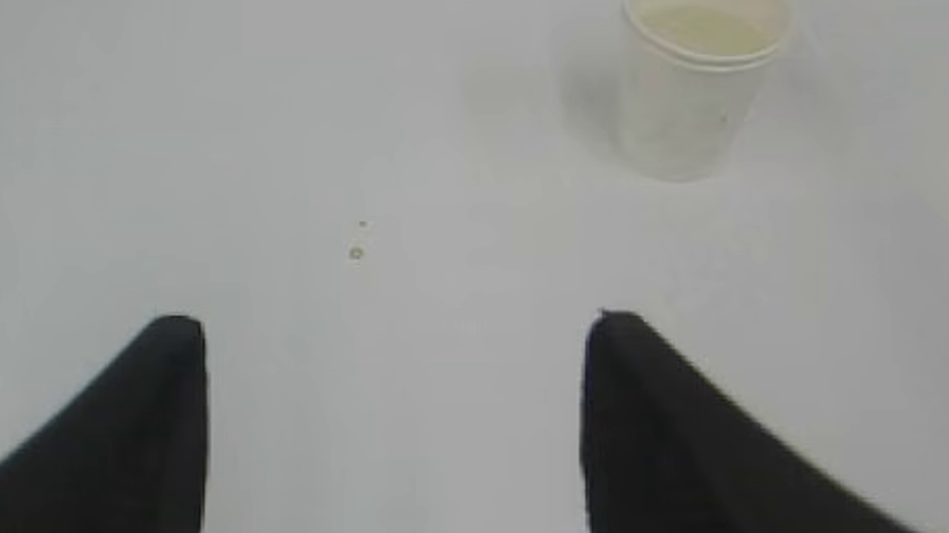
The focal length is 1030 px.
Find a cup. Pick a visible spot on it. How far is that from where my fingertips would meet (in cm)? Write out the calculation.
Where the fingertips would meet: pixel (395, 392), depth ≈ 12.0 cm
Cup: pixel (707, 19), depth ≈ 49.7 cm
Ahead = object depth - fingertip depth = 49.7 - 12.0 = 37.7 cm
Right of the fingertips ≈ 15.7 cm
Down from the fingertips ≈ -8.1 cm
Distance = √(ahead² + right² + down²) = √(37.7² + 15.7² + (-8.1)²) = 41.6 cm
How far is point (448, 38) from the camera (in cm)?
56.9
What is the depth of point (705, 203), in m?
0.481
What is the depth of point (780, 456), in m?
0.088
